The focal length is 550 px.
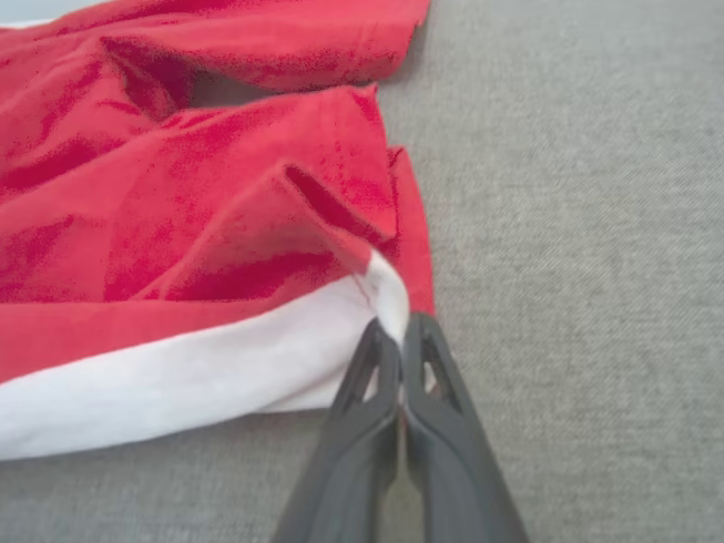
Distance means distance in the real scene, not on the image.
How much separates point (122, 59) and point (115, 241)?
7.0 centimetres

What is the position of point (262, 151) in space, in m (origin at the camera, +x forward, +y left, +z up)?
(0.158, 0.027, 0.033)

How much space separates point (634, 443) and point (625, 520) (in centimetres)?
1.6

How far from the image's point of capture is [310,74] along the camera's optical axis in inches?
7.98

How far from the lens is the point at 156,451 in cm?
12.9

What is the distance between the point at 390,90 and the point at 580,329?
125 millimetres

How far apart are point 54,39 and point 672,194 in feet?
0.859

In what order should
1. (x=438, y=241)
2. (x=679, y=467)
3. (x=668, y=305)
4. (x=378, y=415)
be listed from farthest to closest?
(x=438, y=241), (x=668, y=305), (x=679, y=467), (x=378, y=415)

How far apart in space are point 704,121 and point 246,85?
157 millimetres

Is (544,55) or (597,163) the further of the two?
(544,55)

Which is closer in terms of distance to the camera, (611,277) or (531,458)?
(531,458)

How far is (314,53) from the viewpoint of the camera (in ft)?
0.650

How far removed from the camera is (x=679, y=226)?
0.137 metres

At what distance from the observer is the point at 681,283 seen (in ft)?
0.411

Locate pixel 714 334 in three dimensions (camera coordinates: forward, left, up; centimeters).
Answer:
(11.5, -8.1, -1.4)

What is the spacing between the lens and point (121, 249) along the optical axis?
0.146m

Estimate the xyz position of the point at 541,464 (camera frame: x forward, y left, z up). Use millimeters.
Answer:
(107, -37, -40)

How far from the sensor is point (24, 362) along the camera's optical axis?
0.129 meters

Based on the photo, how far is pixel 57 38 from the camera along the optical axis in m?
0.260

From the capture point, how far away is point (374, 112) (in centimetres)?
15.6

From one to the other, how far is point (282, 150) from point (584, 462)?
0.369ft

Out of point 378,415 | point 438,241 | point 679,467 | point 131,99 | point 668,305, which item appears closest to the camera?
point 378,415

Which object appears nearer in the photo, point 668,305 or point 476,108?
point 668,305
